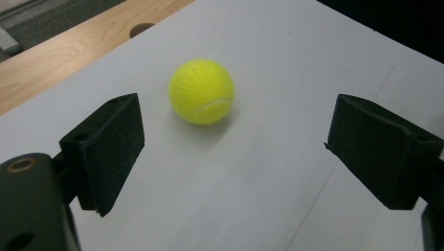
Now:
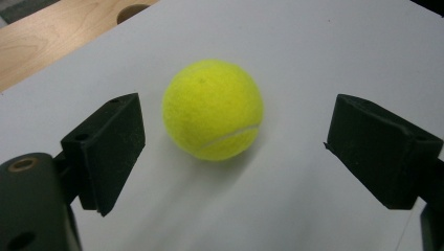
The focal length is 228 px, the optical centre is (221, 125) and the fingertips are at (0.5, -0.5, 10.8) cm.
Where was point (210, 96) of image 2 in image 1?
[198, 78]
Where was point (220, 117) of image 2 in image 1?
[205, 91]
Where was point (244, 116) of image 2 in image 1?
[220, 91]
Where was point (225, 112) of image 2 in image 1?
[208, 88]
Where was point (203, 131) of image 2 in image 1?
[195, 100]
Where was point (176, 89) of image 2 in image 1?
[177, 75]
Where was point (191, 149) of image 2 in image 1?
[187, 113]
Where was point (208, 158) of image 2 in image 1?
[198, 122]
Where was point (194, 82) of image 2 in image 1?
[188, 70]
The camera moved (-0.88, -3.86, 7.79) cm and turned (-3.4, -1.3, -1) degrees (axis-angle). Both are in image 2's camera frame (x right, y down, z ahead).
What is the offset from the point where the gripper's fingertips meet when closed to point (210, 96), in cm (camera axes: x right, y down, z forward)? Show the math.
Same point in image 1: (198, 78)
Lens distortion: small
Corrected for the turn = (198, 78) rotated by (3.4, 1.3, 1) degrees = (204, 63)
Parallax in y = 63 - 96 = -33 px
Pixels from centre = 63 - 125 = -62 px
Depth = (focal length * move down - pixels from centre * move ahead) / parallax = (228 * (-3.86) - (-62) * 7.79) / (-33) = (-880.08 - (-482.98)) / (-33) = -397.1 / (-33) = 12.0 cm
Right of the camera = (x - centre x) * depth / focal length = (210 - 221) * 12.0 / 228 = -0.6 cm
Down from the camera = (y - centre y) * depth / focal length = (96 - 125) * 12.0 / 228 = -1.5 cm
Offset = (right, down, depth) - fingertips = (-0.6, -1.5, 12.0) - (0.5, -0.5, 10.8) = (-1.1, -1.0, 1.2) cm
Is that point where the fingertips would close? maybe
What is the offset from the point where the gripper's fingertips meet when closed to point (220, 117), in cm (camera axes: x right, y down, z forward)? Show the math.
Same point in image 1: (205, 91)
Lens distortion: small
Corrected for the turn = (205, 91) rotated by (3.4, 1.3, 1) degrees = (211, 77)
Parallax in y = 77 - 117 = -40 px
Pixels from centre = 77 - 125 = -48 px
Depth = (focal length * move down - pixels from centre * move ahead) / parallax = (228 * (-3.86) - (-48) * 7.79) / (-40) = (-880.08 - (-373.92)) / (-40) = -506.16 / (-40) = 12.7 cm
Right of the camera = (x - centre x) * depth / focal length = (220 - 221) * 12.7 / 228 = -0.1 cm
Down from the camera = (y - centre y) * depth / focal length = (117 - 125) * 12.7 / 228 = -0.4 cm
Offset = (right, down, depth) - fingertips = (-0.1, -0.4, 12.7) - (0.5, -0.5, 10.8) = (-0.6, 0.1, 1.9) cm
Is that point where the fingertips would close? no
